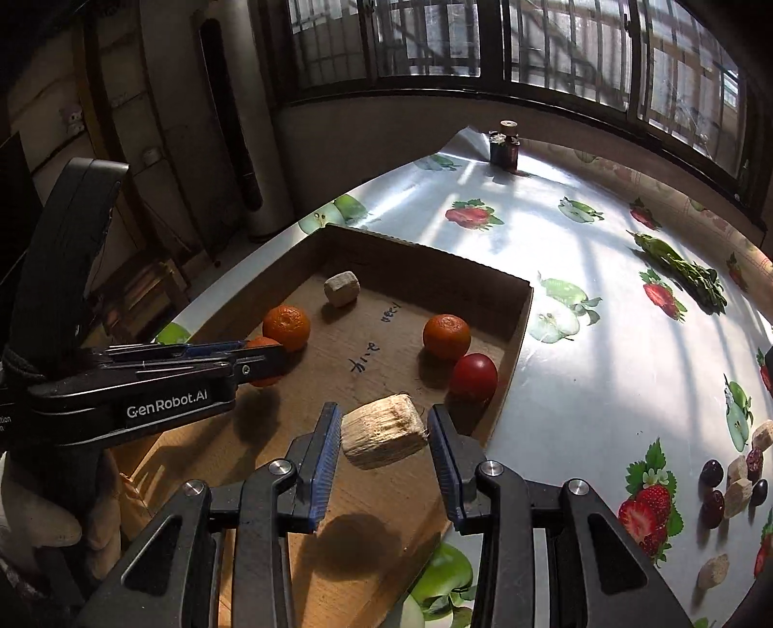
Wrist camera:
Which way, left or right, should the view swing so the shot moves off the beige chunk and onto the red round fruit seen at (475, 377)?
right
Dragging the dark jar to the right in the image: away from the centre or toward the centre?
away from the centre
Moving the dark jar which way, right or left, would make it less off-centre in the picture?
left
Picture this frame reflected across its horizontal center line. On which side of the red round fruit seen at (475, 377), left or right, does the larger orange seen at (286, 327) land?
left
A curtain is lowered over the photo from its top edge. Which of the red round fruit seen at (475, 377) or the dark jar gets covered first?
the dark jar
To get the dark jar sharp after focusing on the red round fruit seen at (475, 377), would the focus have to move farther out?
yes
